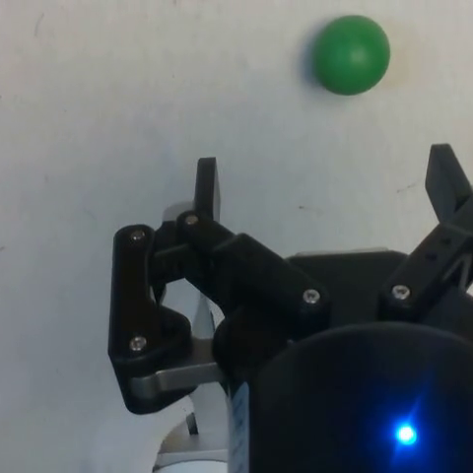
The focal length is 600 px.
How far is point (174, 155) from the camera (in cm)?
40.4
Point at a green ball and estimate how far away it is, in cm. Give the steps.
Position in the image: (351, 49)
Opposite edges: (312, 55), (389, 55)
Apparent size = 389 - 312 = 77 px
Actual size ~ 4.3 cm
Depth = focal length * actual size / apparent size = 600 * 4.3 / 77 = 33.5 cm
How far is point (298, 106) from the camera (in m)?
0.385
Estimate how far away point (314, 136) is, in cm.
39.7
